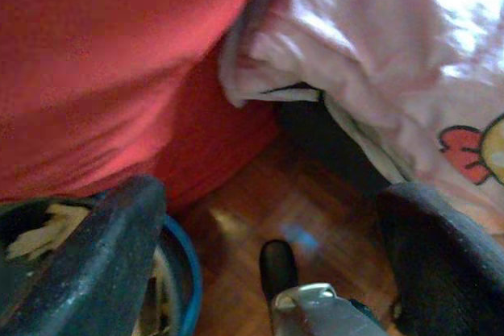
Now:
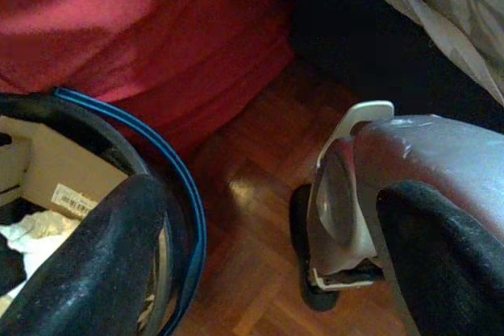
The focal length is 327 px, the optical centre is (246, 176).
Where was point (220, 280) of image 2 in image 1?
[208, 315]
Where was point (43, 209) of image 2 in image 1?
hidden
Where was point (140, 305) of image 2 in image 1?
on the gripper
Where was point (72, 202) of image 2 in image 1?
hidden
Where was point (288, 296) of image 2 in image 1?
[263, 332]
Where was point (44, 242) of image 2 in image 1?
hidden
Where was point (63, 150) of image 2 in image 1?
hidden
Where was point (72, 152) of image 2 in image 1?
hidden
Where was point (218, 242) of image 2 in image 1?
[209, 285]
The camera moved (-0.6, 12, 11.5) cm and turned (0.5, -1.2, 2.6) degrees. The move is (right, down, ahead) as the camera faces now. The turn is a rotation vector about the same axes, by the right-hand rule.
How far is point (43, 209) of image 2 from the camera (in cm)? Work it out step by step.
Same point in image 1: hidden, so can't triangulate
Estimated depth ≈ 43.0 cm
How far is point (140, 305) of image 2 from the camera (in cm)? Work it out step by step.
Same point in image 1: it moves with the camera, so can't triangulate
Estimated depth ≈ 8.0 cm
